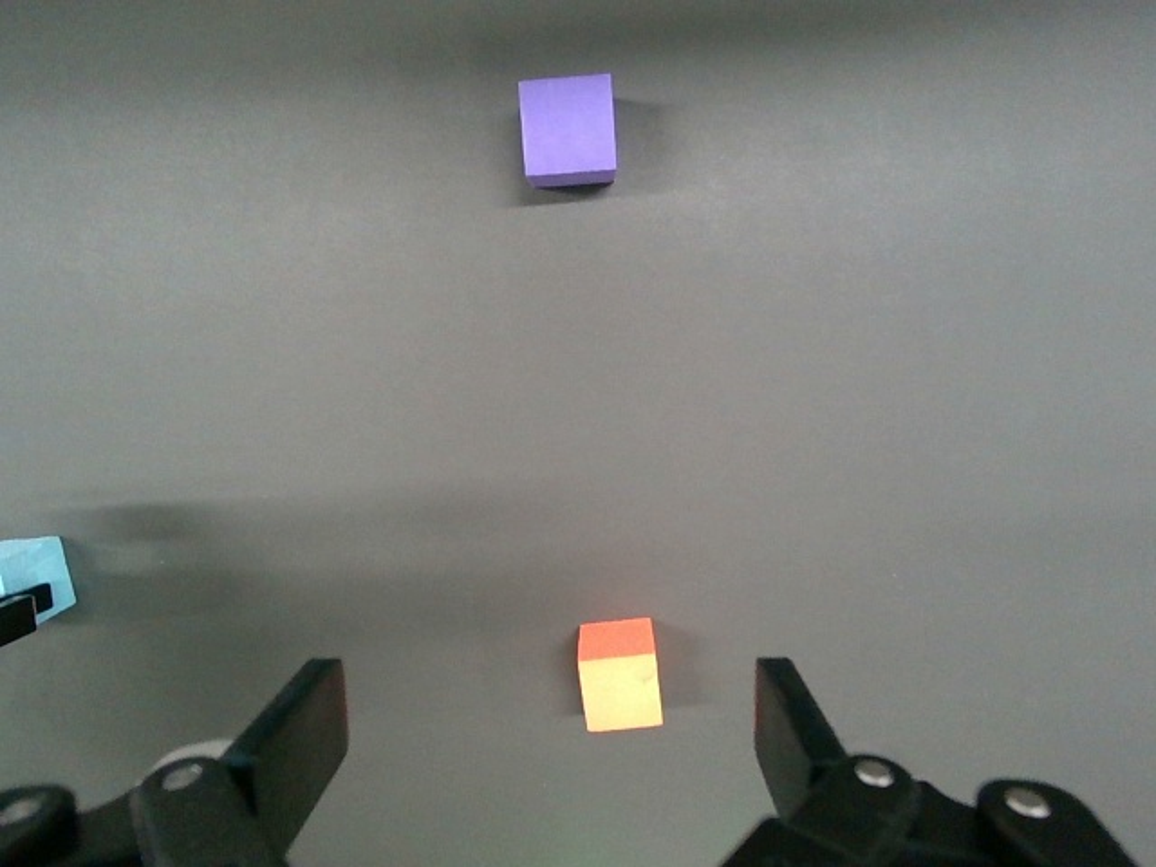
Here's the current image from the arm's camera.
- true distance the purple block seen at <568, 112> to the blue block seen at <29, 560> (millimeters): 547
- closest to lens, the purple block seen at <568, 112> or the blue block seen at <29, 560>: purple block
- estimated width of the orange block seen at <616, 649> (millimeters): 59
